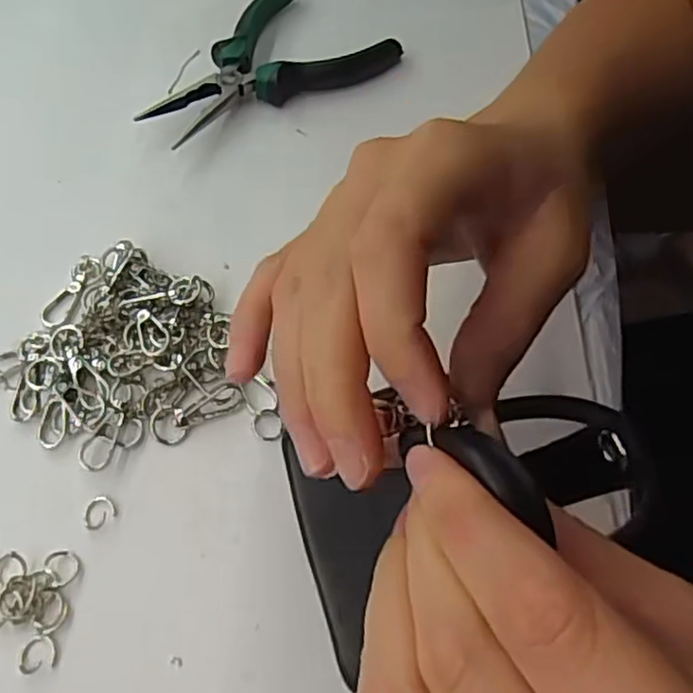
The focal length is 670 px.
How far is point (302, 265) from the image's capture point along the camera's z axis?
0.18 m

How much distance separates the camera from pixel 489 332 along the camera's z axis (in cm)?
18.1

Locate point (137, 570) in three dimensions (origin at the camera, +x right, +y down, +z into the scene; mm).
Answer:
(-79, 80, 257)

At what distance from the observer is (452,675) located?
130 mm

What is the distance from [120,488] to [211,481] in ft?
0.12

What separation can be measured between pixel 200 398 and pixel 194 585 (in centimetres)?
7.0

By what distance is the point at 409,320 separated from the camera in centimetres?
15.4

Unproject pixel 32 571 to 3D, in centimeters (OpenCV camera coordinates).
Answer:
(-11.7, 8.0, 25.0)

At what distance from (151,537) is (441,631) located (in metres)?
0.16

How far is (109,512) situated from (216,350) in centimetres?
7.7

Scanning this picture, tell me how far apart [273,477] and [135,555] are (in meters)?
0.06

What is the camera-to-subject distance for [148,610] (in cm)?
25.1

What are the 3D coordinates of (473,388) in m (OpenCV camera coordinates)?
(0.030, 0.008, 0.178)

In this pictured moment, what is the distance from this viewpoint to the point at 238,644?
0.820 ft

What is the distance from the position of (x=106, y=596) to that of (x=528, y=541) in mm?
179

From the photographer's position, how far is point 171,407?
11.01 inches

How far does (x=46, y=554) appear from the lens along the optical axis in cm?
25.3

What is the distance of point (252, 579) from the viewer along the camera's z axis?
0.850 feet
